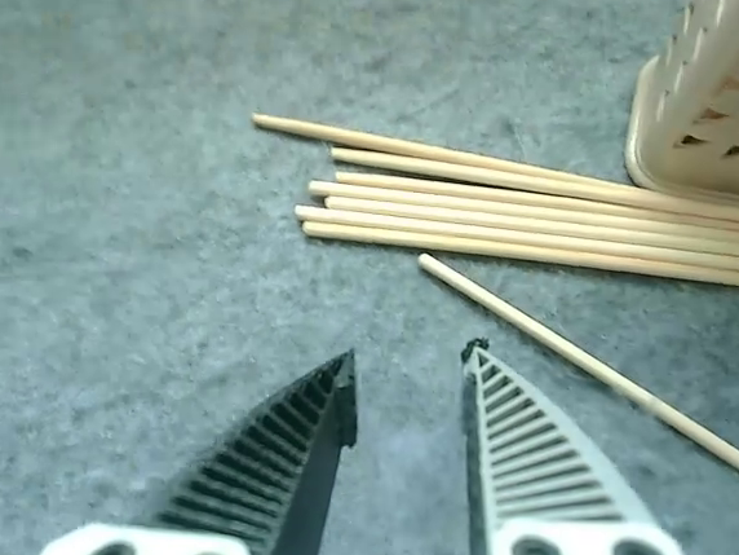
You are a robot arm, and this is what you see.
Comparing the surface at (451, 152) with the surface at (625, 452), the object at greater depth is the surface at (451, 152).
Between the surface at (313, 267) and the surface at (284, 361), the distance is 4.0 cm.
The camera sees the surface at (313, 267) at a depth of 23.5 cm.
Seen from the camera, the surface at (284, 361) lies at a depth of 22.1 cm.
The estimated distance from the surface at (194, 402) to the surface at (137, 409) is 2.2 cm.
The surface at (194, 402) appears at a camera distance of 21.8 cm.
